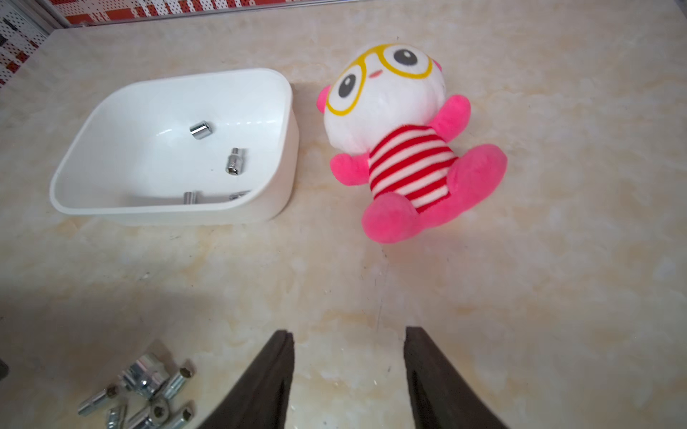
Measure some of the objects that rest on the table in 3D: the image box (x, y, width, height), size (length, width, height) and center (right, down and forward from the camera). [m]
1. pink plush panda toy: [317, 44, 190, 199], [0.161, 0.117, 0.091], [0.048, -0.055, 0.229] m

